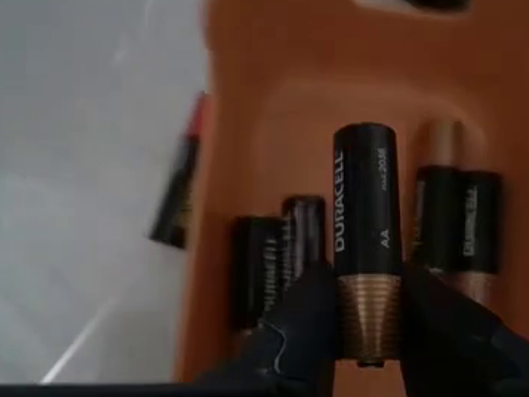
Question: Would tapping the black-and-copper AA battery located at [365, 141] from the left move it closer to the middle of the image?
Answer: no

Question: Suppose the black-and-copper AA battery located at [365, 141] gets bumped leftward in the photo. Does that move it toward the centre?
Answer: yes

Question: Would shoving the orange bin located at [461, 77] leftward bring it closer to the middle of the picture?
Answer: yes

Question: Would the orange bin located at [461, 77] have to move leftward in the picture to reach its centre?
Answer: yes

